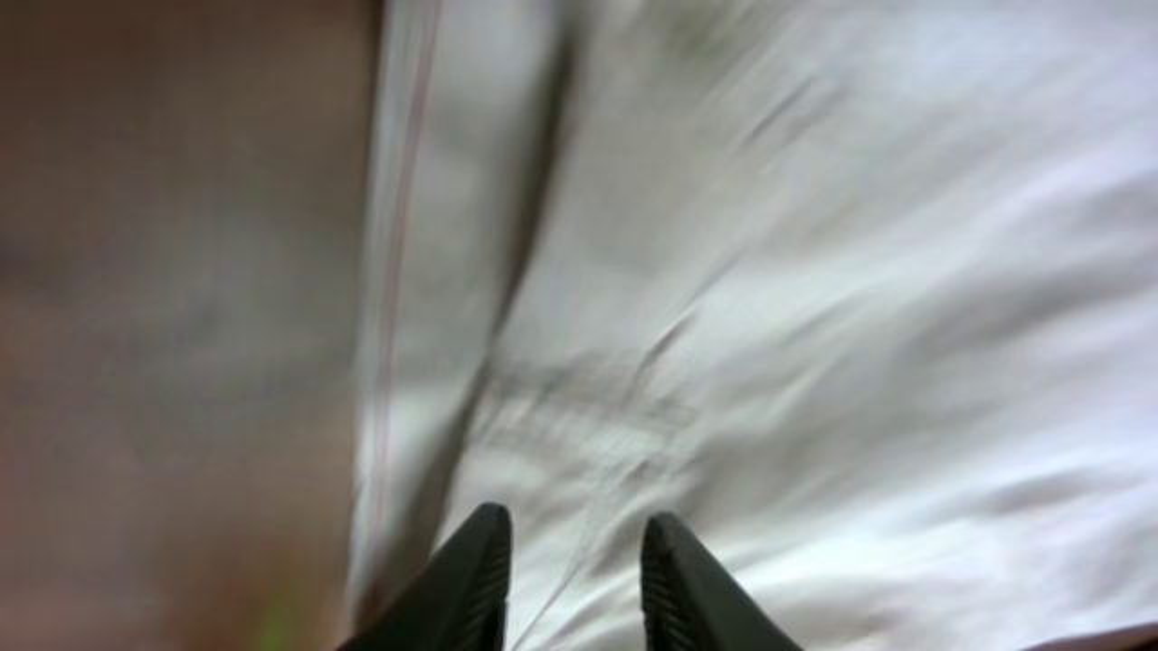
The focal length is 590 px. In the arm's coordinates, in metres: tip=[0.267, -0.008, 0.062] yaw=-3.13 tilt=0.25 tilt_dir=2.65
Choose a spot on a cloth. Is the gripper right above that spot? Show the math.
Cloth: pixel (815, 351)
Spot straight below the gripper: (516, 302)
Error right in the image ≈ 0.097 m
Error up in the image ≈ -0.030 m
Image right, in the arm's axes = (cos(yaw), sin(yaw)) = (cos(-3.13), sin(-3.13)) = (-1.000, -0.012)
Image up, in the arm's axes = (-sin(yaw), cos(yaw)) = (0.012, -1.000)
Move = error right × image right + error up × image up = 0.097 × (-1.000, -0.012) + (-0.030) × (0.012, -1.000) = (-0.097, 0.029) m
Target = tip + move = (0.267, -0.008) + (-0.097, 0.029) = (0.170, 0.021) m
Distance to move = √((-0.097)² + 0.029²) = 0.101 m
Lined up (within 0.02 m)? 0.101 ≥ 0.02, so no
